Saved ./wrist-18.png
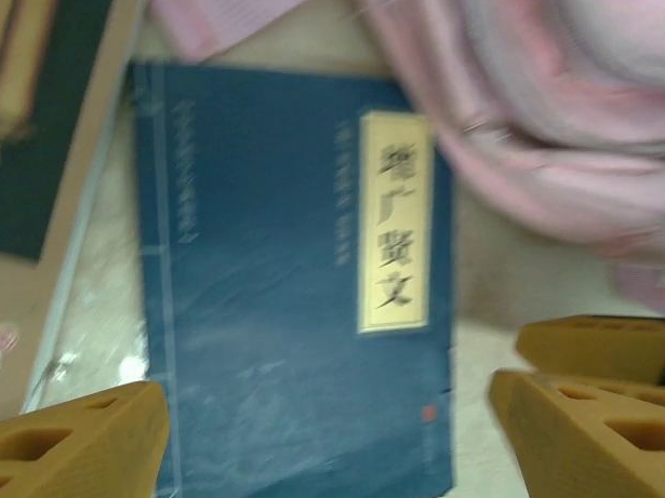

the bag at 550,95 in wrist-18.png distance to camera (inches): 5.9
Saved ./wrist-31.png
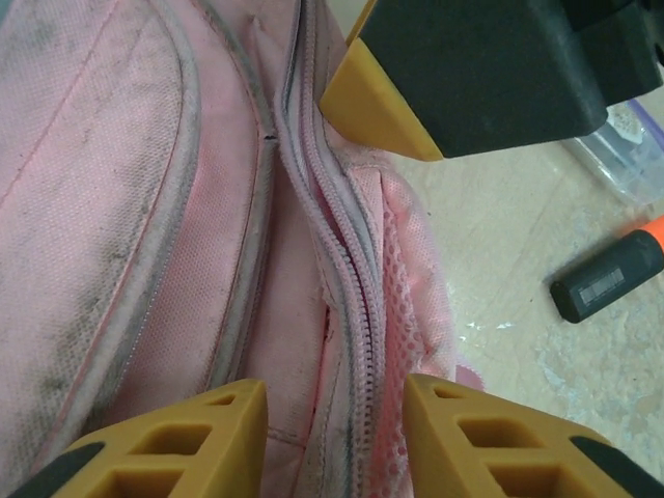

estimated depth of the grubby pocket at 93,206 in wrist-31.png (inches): 3.5
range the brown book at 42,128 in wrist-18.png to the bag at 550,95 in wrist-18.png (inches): 6.8
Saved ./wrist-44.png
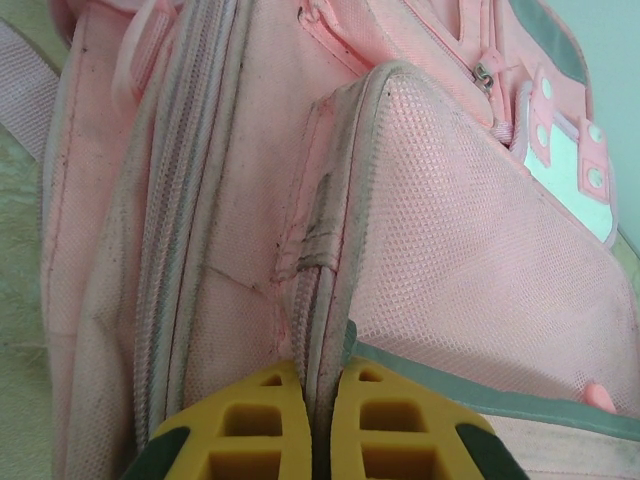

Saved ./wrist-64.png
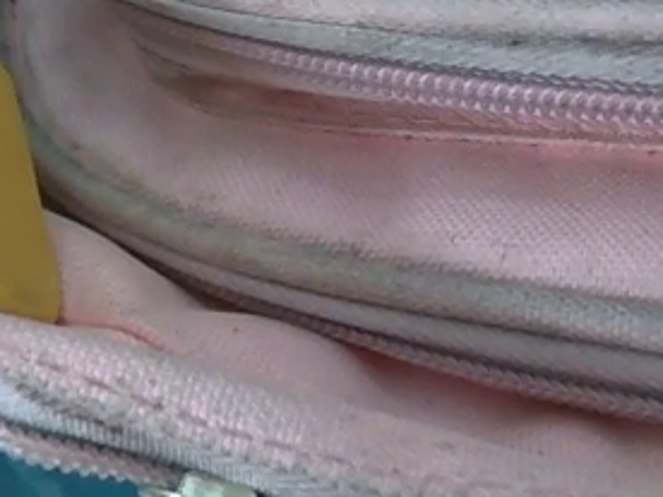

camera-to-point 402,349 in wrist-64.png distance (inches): 3.8
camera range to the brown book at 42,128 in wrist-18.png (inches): 5.1
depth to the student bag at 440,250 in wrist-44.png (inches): 4.6
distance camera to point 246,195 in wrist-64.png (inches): 4.1
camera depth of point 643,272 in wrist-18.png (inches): 10.2
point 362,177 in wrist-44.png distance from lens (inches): 3.6
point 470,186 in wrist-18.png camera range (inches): 8.1
